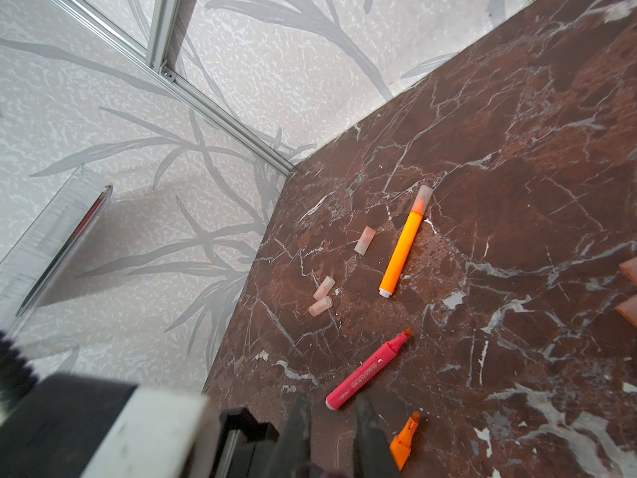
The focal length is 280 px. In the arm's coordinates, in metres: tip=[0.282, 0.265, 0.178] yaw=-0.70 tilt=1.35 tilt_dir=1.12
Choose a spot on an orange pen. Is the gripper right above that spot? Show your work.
Orange pen: pixel (401, 252)
Spot straight below the gripper: (522, 464)
Offset right in the image ≈ -0.038 m
Offset up in the image ≈ 0.190 m
Image right, in the arm's axes = (cos(yaw), sin(yaw)) = (cos(-0.70), sin(-0.70)) = (0.765, -0.644)
Image up, in the arm's axes = (-sin(yaw), cos(yaw)) = (0.644, 0.765)
Move = offset right × image right + offset up × image up = -0.038 × (0.765, -0.644) + 0.190 × (0.644, 0.765) = (0.093, 0.170) m
Target = tip + move = (0.282, 0.265) + (0.093, 0.170) = (0.375, 0.435) m
Distance to move = √(0.093² + 0.170²) = 0.194 m
Lined up (within 0.02 m)? 0.194 ≥ 0.02, so no
